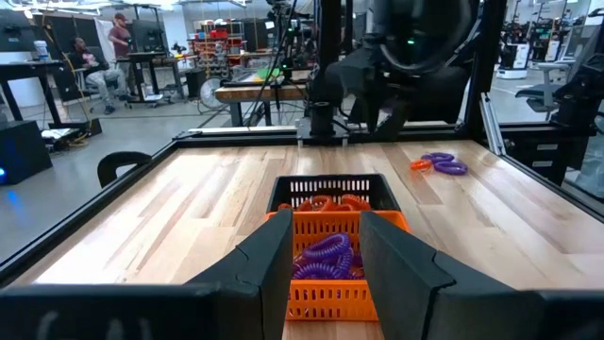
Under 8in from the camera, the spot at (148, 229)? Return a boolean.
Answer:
false
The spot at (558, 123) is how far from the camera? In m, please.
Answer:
approximately 0.763m
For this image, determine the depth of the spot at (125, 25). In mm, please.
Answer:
approximately 4071mm
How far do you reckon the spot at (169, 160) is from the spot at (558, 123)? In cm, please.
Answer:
approximately 97.2cm
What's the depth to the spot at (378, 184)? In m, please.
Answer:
approximately 0.442m
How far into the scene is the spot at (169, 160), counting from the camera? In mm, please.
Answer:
approximately 736mm
